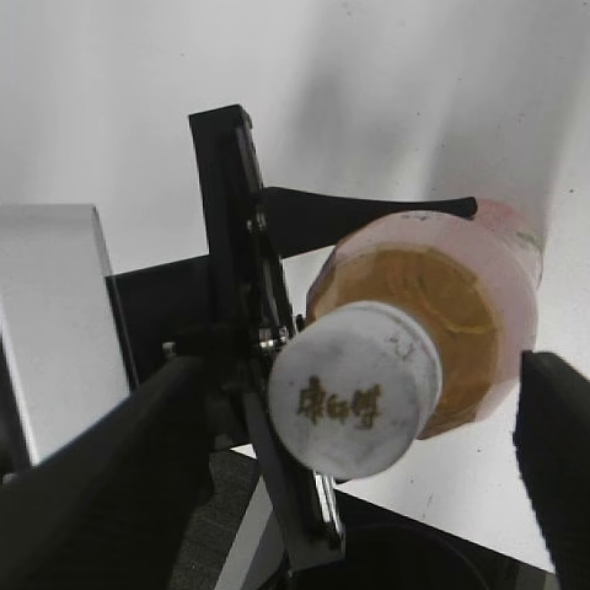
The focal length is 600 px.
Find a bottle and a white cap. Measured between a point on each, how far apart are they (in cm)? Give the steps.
Bottle: pixel (364, 355), depth ≈ 11.1 cm
White cap: pixel (357, 381), depth ≈ 11.1 cm
Gap across the image ≈ 0.5 cm
Depth gap = 11.1 − 11.1 = 0.0 cm
Total distance = √(gap across the image² + depth gap²) = √(0.5² + 0.0²) = 0.5 cm
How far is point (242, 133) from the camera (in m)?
0.22
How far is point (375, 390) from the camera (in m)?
0.11
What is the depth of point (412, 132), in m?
0.32
